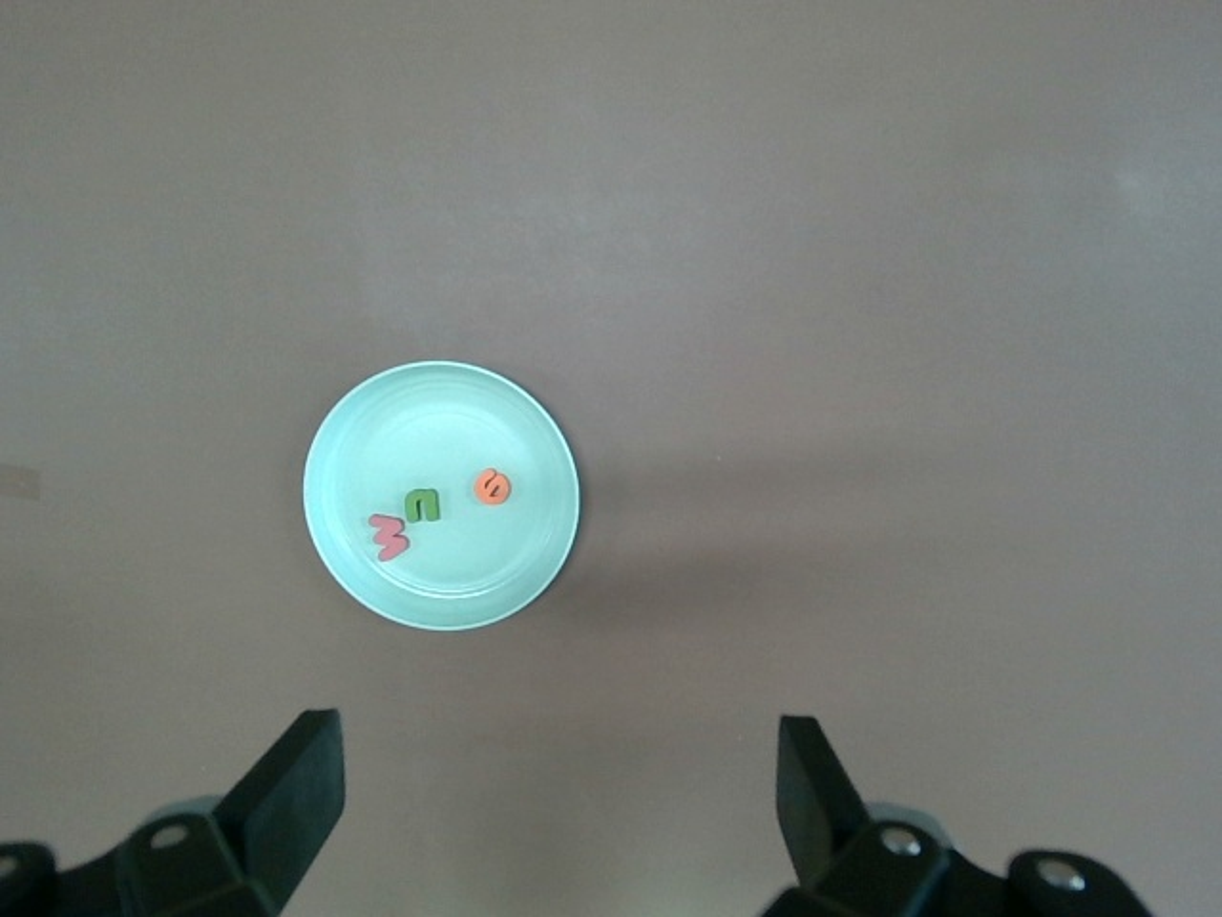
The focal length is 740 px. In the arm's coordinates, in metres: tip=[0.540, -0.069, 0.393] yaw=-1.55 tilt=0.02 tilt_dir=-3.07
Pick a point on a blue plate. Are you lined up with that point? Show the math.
Blue plate: pixel (443, 495)
Spot straight below the gripper: (595, 471)
Gap right in the picture ≈ -0.113 m
Gap up in the picture ≈ -0.017 m
Picture right, in the arm's axes = (cos(yaw), sin(yaw)) = (cos(-1.55), sin(-1.55)) = (0.021, -1.000)
Picture up, in the arm's axes = (-sin(yaw), cos(yaw)) = (1.000, 0.021)
Move = gap right · picture right + gap up · picture up = -0.113 · (0.021, -1.000) + (-0.017) · (1.000, 0.021) = (-0.019, 0.113) m
New position = tip + move = (0.540, -0.069) + (-0.019, 0.113) = (0.521, 0.044) m
Length of the move = √((-0.019)² + 0.113²) = 0.115 m
Lined up (within 0.02 m)? 0.115 ≥ 0.02, so no
